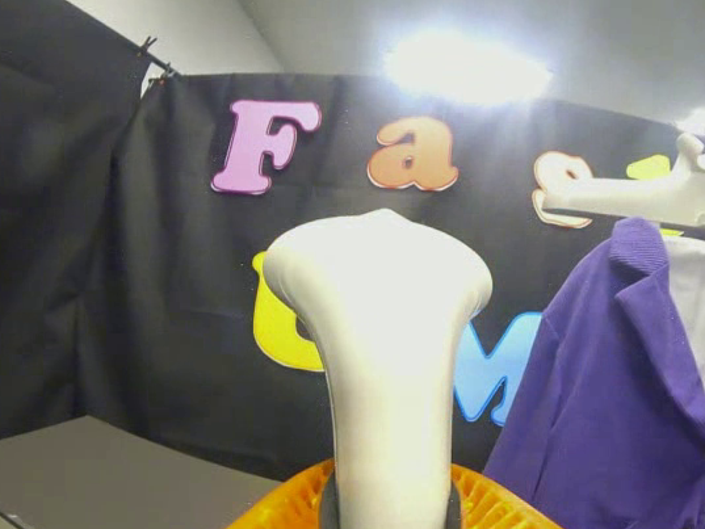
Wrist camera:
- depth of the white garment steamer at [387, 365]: 12.1 cm
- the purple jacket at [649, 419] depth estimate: 31.7 cm
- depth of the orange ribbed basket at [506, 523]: 8.7 cm
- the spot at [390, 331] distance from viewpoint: 12.6 cm
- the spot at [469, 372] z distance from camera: 91.9 cm
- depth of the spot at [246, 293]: 100.4 cm
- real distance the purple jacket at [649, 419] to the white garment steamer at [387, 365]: 36.4 cm
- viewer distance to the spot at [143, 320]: 95.3 cm
